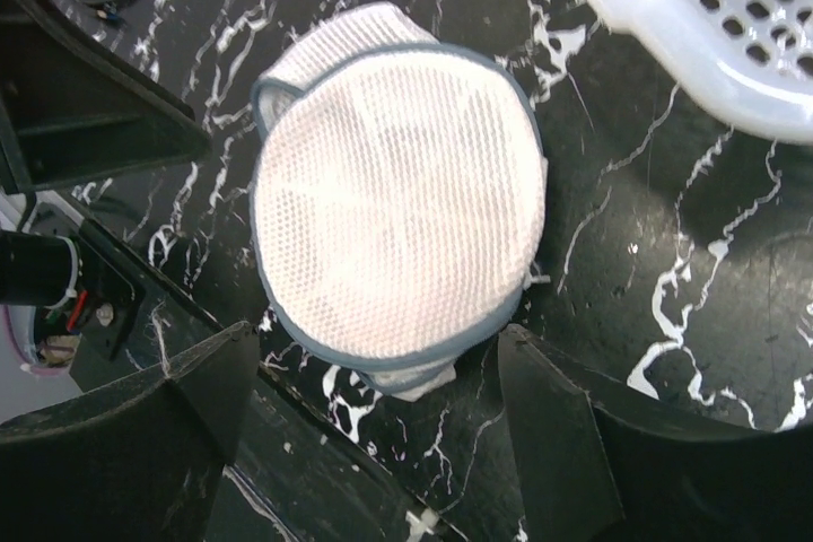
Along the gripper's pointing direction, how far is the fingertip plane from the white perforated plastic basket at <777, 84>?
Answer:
2 cm.
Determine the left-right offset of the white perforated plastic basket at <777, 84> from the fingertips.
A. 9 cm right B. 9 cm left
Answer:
A.
